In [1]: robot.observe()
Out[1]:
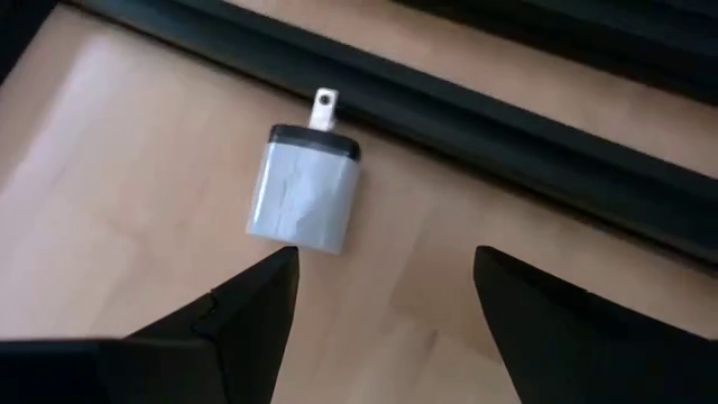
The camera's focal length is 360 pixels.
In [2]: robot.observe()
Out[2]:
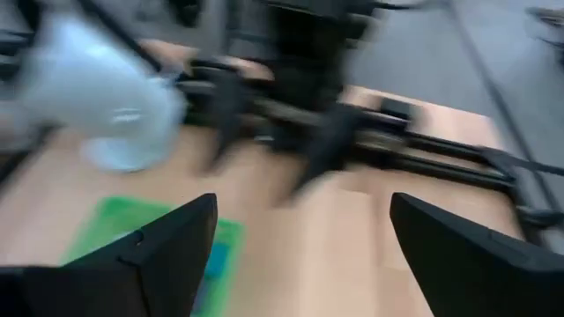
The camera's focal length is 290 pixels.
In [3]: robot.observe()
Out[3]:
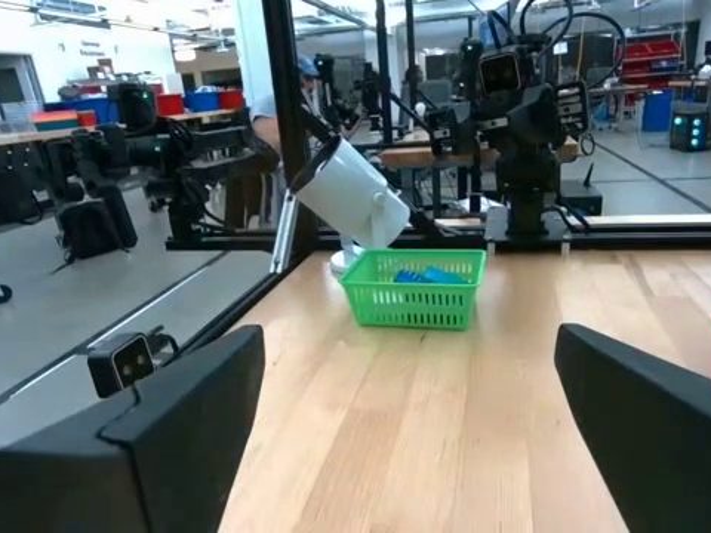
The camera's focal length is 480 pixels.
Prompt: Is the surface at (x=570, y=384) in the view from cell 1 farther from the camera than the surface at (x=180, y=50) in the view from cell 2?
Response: Nope

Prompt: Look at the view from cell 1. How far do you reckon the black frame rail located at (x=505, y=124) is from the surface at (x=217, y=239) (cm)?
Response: 10.9

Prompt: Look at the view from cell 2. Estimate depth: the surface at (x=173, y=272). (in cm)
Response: 7.3

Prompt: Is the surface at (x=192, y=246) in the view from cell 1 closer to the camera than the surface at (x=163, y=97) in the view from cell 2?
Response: Yep

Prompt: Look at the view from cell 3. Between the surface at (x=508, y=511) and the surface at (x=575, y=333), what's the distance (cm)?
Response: 23.6

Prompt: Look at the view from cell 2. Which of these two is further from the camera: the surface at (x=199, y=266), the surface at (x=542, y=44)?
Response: surface at (x=542, y=44)

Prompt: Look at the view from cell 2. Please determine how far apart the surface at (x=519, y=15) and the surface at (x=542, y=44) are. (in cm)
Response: 49.5

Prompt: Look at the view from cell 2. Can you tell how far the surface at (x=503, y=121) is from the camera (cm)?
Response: 190.5

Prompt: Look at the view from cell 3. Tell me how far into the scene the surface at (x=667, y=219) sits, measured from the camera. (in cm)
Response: 74.9

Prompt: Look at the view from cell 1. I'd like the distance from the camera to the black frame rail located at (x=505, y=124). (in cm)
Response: 11.6

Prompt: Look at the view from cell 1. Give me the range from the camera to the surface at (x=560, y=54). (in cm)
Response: 12.7

